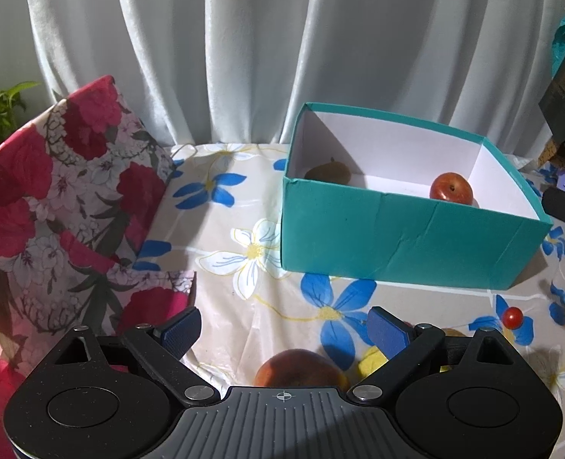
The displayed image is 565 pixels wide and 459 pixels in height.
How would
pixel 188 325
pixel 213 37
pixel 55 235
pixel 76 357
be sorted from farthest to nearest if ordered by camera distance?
pixel 213 37
pixel 55 235
pixel 188 325
pixel 76 357

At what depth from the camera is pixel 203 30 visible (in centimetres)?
36.6

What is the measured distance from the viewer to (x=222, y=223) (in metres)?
0.34

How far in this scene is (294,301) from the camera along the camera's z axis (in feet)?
0.86

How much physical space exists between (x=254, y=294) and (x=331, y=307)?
7.4 centimetres

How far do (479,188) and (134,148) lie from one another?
1.652ft

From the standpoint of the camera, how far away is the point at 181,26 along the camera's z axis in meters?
0.36

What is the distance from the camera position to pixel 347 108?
36.1 cm

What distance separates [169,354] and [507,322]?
0.32 meters

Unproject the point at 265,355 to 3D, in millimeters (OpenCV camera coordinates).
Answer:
(-14, 105, 221)

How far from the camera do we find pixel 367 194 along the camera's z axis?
212 millimetres

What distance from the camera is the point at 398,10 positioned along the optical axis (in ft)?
1.11

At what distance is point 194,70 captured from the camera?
1.349ft

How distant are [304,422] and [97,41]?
0.57 m

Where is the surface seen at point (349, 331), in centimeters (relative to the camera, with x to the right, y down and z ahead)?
(6.0, 9.1, 24.0)

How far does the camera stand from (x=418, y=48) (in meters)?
0.39

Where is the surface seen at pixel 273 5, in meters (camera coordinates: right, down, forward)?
(-0.013, -0.333, 0.329)

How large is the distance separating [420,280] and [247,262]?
0.600 feet

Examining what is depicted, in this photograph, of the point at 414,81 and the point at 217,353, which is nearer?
the point at 217,353

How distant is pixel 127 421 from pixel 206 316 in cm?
21.1

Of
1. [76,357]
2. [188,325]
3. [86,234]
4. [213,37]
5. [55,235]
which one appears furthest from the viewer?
[213,37]

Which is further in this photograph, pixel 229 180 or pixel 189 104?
pixel 189 104
